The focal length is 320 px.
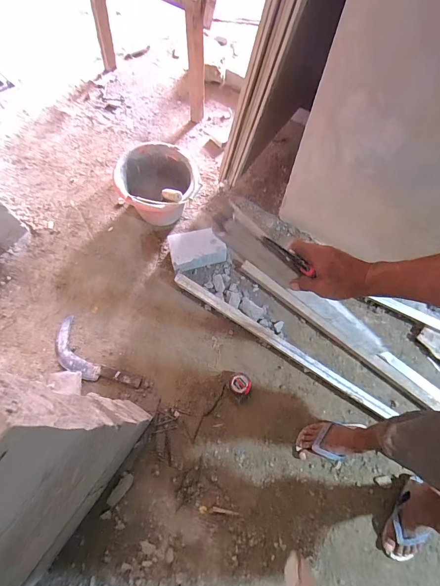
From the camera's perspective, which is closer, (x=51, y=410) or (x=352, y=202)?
(x=51, y=410)

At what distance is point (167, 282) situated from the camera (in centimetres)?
121.6

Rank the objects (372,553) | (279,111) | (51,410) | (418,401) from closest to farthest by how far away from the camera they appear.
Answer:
(51,410) < (372,553) < (418,401) < (279,111)

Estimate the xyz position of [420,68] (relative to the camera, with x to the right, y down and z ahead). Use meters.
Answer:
(0.375, -0.419, 0.605)

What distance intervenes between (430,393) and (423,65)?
0.922 metres

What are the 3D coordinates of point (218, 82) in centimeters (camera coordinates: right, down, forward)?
(-0.8, -102.5, 157.6)

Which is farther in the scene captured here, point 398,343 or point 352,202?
point 398,343

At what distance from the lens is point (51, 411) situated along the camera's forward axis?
15.83 inches

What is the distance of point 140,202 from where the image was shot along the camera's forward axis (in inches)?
43.05

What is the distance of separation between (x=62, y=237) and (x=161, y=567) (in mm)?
1153

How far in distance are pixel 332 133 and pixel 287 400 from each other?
81.7 centimetres

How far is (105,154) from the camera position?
144.7cm

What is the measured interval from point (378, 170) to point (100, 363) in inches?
40.97

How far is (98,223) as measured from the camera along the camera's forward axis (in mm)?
1307

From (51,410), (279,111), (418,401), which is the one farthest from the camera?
(279,111)

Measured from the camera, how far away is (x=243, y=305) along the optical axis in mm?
1162

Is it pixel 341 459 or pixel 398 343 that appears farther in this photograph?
pixel 398 343

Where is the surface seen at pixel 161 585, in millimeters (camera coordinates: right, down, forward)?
(-159, 802, 889)

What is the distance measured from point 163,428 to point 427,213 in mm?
1001

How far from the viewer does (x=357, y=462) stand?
100.5cm

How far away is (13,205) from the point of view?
52.26 inches

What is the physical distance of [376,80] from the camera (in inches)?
27.22

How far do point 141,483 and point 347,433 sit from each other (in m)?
0.632
